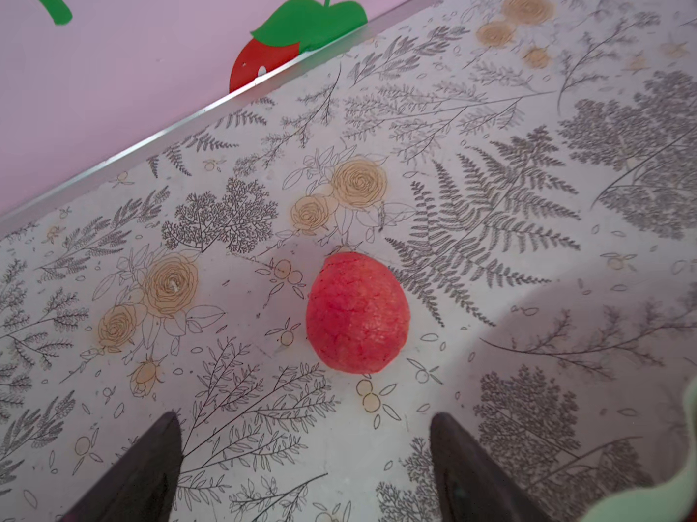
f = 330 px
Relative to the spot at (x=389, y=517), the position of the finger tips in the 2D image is higher.
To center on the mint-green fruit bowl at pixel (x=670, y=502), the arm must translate right.
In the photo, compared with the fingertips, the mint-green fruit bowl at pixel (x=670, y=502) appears lower.
